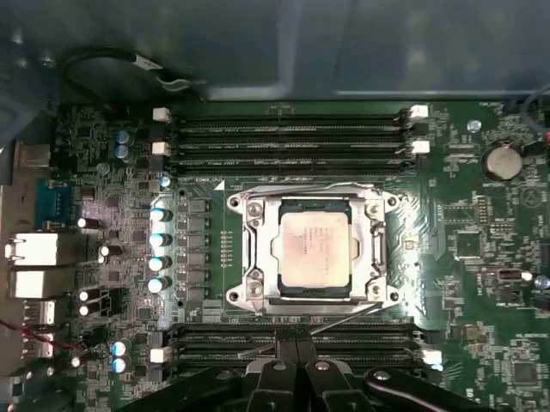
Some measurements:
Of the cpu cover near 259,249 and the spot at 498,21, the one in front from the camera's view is the spot at 498,21.
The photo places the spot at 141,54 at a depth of 164 mm.
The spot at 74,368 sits 199 mm from the camera.
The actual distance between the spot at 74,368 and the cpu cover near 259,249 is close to 131 mm.
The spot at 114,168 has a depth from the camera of 209 mm.
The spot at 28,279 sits 176 mm from the camera.
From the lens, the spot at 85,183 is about 208 mm away.
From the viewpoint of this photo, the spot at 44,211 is 198 mm away.
